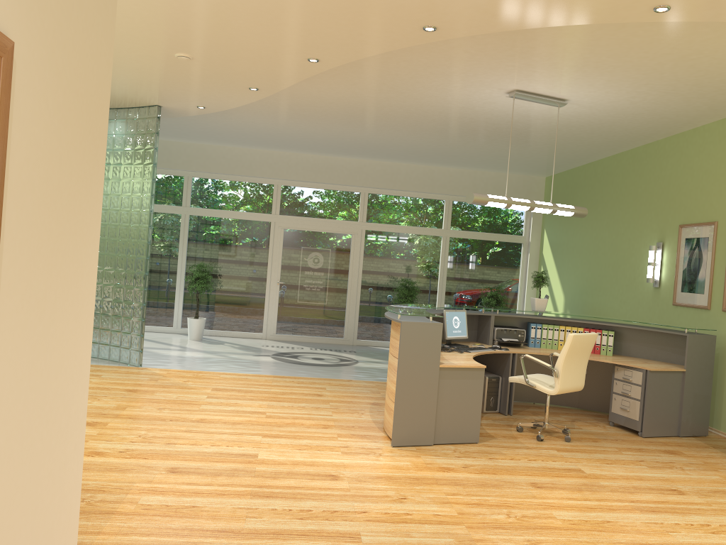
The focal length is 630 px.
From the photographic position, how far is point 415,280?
12.1 m

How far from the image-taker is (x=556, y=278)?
11.3m

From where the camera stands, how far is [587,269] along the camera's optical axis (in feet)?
33.3

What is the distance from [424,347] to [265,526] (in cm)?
228

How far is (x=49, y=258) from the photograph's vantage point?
2375mm

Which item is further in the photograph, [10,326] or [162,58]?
[162,58]

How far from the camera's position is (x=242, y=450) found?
4.93 m

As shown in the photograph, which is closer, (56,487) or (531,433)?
(56,487)

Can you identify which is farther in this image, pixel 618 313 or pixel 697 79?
pixel 618 313

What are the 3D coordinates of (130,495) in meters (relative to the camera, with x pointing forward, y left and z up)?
(3.87, 1.43, -1.37)

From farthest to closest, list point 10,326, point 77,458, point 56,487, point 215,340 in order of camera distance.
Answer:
point 215,340 > point 77,458 > point 56,487 > point 10,326

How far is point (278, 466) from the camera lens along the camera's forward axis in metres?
4.63

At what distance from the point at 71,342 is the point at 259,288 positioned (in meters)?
9.11

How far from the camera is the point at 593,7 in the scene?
418 cm

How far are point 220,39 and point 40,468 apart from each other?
13.2ft

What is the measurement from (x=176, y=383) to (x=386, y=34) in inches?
179

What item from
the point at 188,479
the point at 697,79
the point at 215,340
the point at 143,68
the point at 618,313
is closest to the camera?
the point at 188,479

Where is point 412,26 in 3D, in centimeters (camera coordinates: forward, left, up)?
(475, -38, 186)

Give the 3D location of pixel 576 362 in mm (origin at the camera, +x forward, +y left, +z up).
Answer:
(5987, -2029, -854)

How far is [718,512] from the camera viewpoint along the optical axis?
439cm

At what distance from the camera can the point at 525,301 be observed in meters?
12.2

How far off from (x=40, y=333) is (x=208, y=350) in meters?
7.75

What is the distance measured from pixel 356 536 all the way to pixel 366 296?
8.51m
